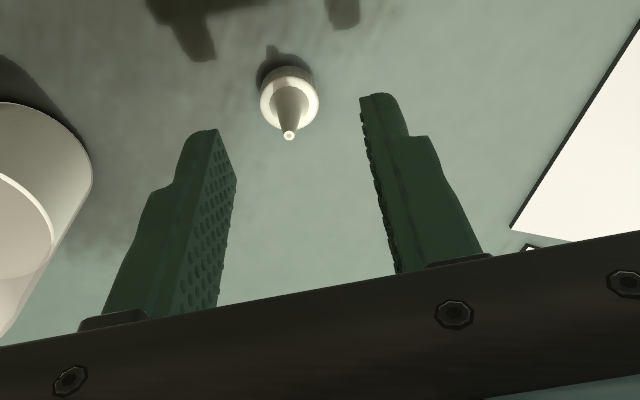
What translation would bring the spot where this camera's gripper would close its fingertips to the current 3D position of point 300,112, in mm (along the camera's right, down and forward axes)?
(1, -13, 24)

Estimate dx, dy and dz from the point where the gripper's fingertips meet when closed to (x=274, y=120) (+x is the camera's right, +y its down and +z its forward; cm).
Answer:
(-1.0, -1.2, 3.5)

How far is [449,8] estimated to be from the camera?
0.176m

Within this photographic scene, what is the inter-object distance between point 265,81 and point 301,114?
19mm

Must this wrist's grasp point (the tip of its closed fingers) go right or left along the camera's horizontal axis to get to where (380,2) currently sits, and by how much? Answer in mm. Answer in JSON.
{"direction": "right", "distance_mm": 29}

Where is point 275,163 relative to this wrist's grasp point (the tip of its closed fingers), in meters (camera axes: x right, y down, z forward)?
(-0.011, 0.003, 0.059)

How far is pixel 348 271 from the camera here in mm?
251

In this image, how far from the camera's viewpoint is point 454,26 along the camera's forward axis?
17.9 centimetres

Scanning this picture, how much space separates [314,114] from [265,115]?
0.061ft

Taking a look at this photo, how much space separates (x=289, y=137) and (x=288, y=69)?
0.107 feet

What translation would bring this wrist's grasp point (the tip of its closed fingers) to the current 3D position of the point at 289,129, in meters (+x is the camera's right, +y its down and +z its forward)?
(-0.002, -0.005, 0.011)

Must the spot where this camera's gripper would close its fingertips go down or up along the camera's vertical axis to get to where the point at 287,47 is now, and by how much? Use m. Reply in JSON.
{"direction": "up", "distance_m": 0.038}

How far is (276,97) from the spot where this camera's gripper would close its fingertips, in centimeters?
3.4

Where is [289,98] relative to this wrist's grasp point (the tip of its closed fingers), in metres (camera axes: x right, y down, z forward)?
(-0.003, -0.018, 0.025)

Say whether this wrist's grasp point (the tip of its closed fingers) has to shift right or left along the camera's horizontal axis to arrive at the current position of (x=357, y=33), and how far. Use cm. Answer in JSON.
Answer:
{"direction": "right", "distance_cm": 2.2}

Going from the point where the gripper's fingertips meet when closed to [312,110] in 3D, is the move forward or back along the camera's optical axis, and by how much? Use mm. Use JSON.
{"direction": "forward", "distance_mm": 33}

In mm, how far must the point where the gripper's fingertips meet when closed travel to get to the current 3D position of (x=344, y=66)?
51

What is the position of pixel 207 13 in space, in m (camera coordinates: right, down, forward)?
(-0.040, -0.066, 0.172)

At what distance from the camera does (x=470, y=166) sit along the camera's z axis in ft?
0.710

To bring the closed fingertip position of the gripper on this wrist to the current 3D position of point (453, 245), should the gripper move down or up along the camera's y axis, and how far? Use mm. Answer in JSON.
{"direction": "down", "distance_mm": 27}
